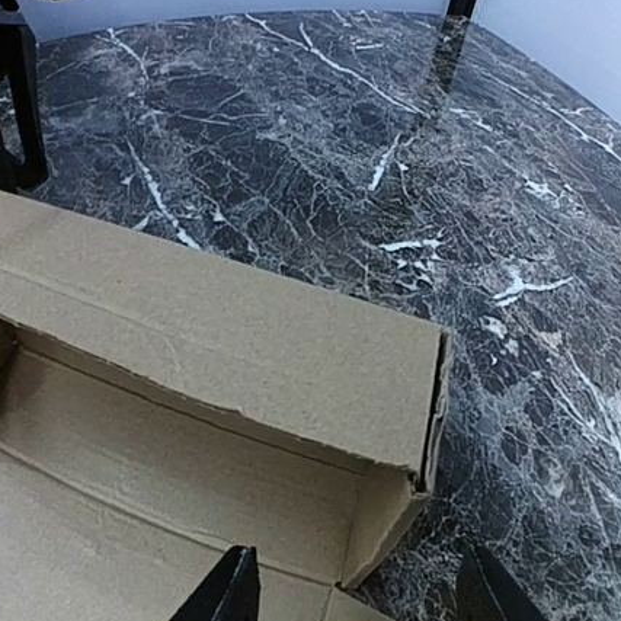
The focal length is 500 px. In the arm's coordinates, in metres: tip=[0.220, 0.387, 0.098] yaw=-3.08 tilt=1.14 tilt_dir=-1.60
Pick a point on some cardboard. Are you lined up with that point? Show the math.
Cardboard: pixel (73, 519)
Where the gripper would land if lowered vertically: (313, 610)
Offset right in the image ≈ -0.096 m
Offset up in the image ≈ 0.022 m
Image right, in the arm's axes = (cos(yaw), sin(yaw)) = (cos(-3.08), sin(-3.08)) = (-0.998, -0.062)
Image up, in the arm's axes = (-sin(yaw), cos(yaw)) = (0.062, -0.998)
Move = offset right · image right + offset up · image up = -0.096 · (-0.998, -0.062) + 0.022 · (0.062, -0.998) = (0.097, -0.016) m
Goal = tip + move = (0.220, 0.387) + (0.097, -0.016) = (0.317, 0.371) m
Length of the move = √(0.097² + (-0.016)²) = 0.098 m
Lined up (within 0.02 m)? 0.098 ≥ 0.02, so no
